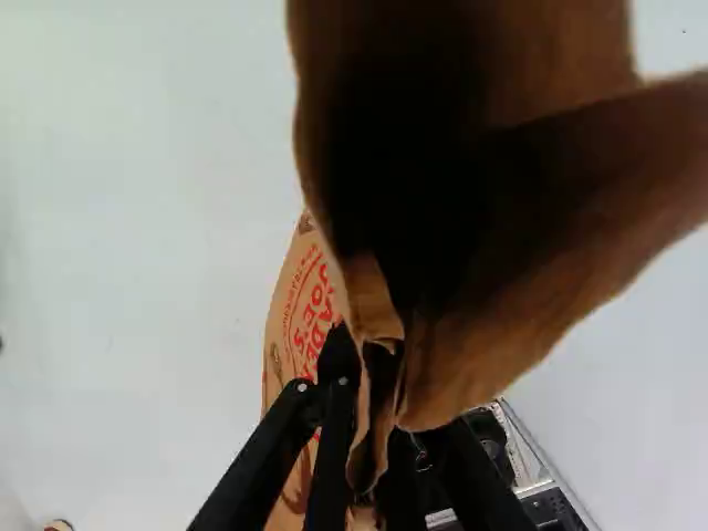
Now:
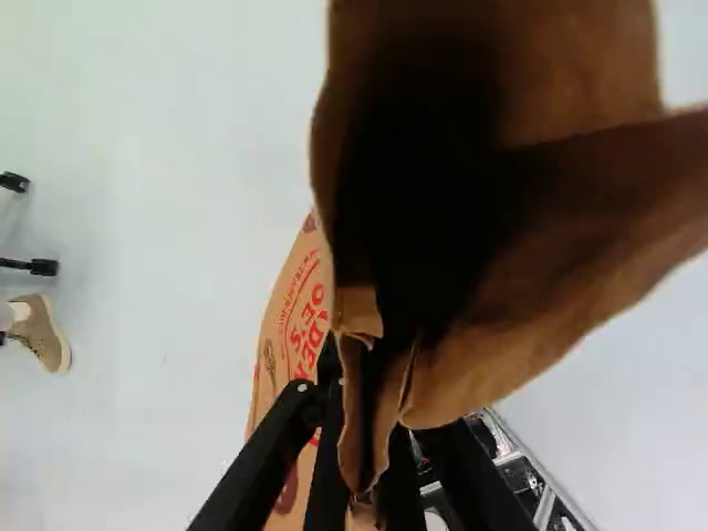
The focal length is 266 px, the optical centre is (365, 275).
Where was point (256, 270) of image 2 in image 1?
[205, 234]
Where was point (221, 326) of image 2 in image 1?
[170, 308]
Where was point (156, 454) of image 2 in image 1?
[120, 446]
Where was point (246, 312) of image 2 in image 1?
[199, 290]
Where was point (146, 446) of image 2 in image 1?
[107, 438]
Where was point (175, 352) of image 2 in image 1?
[117, 339]
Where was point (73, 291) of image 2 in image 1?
out of view
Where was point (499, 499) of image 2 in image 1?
on the gripper
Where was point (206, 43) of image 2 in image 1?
out of view
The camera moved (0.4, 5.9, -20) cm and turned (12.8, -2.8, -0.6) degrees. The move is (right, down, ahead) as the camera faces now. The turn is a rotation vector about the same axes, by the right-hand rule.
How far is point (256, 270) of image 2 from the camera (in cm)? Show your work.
In image 1: (205, 234)
Lens distortion: small
With the camera's turn undone = (205, 234) rotated by (-12.8, 2.8, 0.6) degrees = (224, 293)
Disparity in x = 224 − 256 = -32 px
Pixels from centre = 224 − 365 = -141 px
Depth = (focal length × move right − pixels from centre × move ahead) ÷ disparity = (266 × 0.4 − (-141) × (-20)) ÷ (-32) = (106.4 − 2820) ÷ (-32) = -2713.6 ÷ (-32) = 84.8 cm
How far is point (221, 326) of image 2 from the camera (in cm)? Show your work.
In image 1: (170, 308)
Lens distortion: small
With the camera's turn undone = (170, 308) rotated by (-12.8, 2.8, 0.6) degrees = (179, 367)
Disparity in x = 179 − 221 = -42 px
Pixels from centre = 179 − 365 = -186 px
Depth = (focal length × move right − pixels from centre × move ahead) ÷ disparity = (266 × 0.4 − (-186) × (-20)) ÷ (-42) = (106.4 − 3720) ÷ (-42) = -3613.6 ÷ (-42) = 86.0 cm
